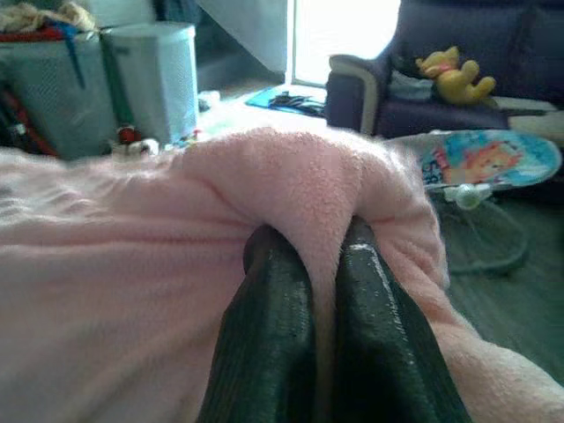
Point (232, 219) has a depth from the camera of 10.1 cm.
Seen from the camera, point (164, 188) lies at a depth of 11.6 cm.
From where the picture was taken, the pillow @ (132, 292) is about 10.2 cm away.
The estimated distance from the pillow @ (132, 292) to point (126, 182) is 5.1 cm.
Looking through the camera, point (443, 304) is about 10.2 cm away.
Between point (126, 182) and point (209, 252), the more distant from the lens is point (126, 182).
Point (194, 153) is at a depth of 11.2 cm.
